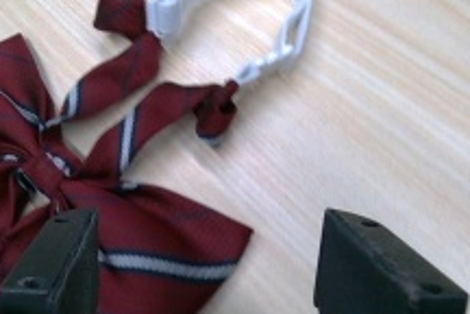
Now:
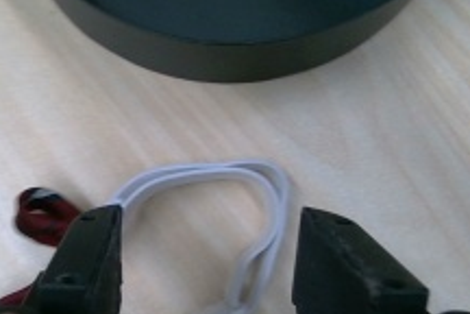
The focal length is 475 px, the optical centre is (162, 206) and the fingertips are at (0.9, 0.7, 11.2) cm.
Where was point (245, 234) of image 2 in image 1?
[280, 18]
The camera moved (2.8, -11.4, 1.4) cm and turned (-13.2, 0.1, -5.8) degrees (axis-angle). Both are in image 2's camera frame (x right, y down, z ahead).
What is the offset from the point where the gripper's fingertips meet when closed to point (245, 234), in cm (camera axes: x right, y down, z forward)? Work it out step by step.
In image 1: (280, 18)
Lens distortion: small
With the camera's turn undone = (280, 18) rotated by (13.2, -0.1, 5.8) degrees = (321, -108)
Parallax in y = -108 - 234 = -342 px
Pixels from centre = -108 - 206 = -314 px
Depth = (focal length × move down - pixels from centre × move ahead) / parallax = (475 × (-11.4) - (-314) × 1.4) / (-342) = (-5415 - (-439.6)) / (-342) = -4975.4 / (-342) = 14.5 cm
Right of the camera = (x - centre x) × depth / focal length = (245 - 162) × 14.5 / 475 = 2.5 cm
Down from the camera = (y - centre y) × depth / focal length = (234 - 206) × 14.5 / 475 = 0.9 cm
From the fingertips = (right, down, depth) - fingertips = (2.5, 0.9, 14.5) - (0.9, 0.7, 11.2) = (1.6, 0.2, 3.3) cm
Between the fingers? no
